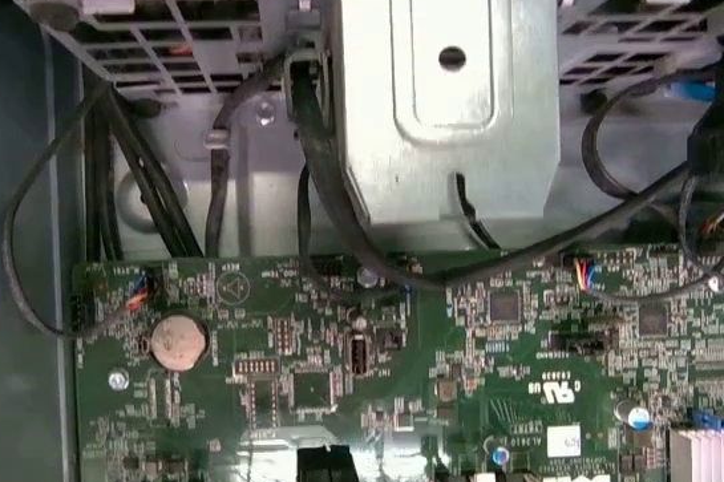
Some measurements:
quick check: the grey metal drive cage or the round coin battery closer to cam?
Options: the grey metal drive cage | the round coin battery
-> the grey metal drive cage
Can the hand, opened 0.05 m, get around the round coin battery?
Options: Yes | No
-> Yes
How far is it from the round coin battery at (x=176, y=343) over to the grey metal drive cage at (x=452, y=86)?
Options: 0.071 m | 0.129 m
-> 0.129 m
